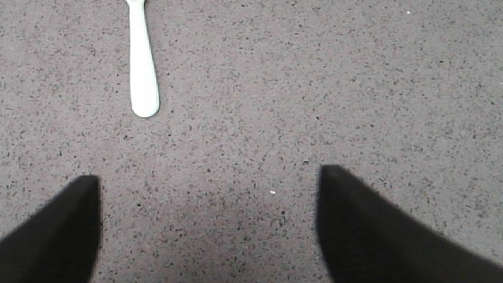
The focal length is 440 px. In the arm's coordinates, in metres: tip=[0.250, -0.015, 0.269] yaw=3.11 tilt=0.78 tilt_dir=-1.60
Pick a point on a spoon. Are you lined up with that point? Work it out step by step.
Spoon: pixel (138, 36)
Going straight down, the gripper lands at: (198, 246)
Gap right in the image ≈ -0.052 m
Gap up in the image ≈ 0.161 m
Image right, in the arm's axes = (cos(yaw), sin(yaw)) = (cos(3.11), sin(3.11)) = (-1.000, 0.032)
Image up, in the arm's axes = (-sin(yaw), cos(yaw)) = (-0.032, -1.000)
Move = gap right · image right + gap up · image up = -0.052 · (-1.000, 0.032) + 0.161 · (-0.032, -1.000) = (0.047, -0.163) m
Goal = tip + move = (0.250, -0.015) + (0.047, -0.163) = (0.297, -0.178) m
Length of the move = √(0.047² + (-0.163)²) = 0.170 m
Lined up (within 0.02 m)? 0.170 ≥ 0.02, so no
